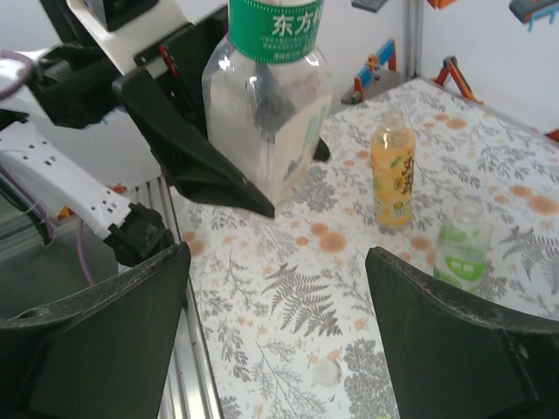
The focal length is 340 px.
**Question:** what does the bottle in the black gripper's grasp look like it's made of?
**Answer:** it looks like it's made of clear plastic.

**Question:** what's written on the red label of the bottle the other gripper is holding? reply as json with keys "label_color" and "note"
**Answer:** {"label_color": "green", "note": "the label on the held bottle is green, not red, and it has white chinese characters on it"}

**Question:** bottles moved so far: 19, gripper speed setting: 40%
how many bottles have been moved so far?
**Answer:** 19 bottles

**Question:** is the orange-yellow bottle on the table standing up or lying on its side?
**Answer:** standing upright

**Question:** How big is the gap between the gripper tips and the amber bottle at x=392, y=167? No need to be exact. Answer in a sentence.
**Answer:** The distance from the fingertips to the amber bottle at x=392, y=167 is 38cm.

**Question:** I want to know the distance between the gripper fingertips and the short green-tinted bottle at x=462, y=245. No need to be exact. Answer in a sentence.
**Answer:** The short green-tinted bottle at x=462, y=245 is located 33cm from the end effector's fingertips.

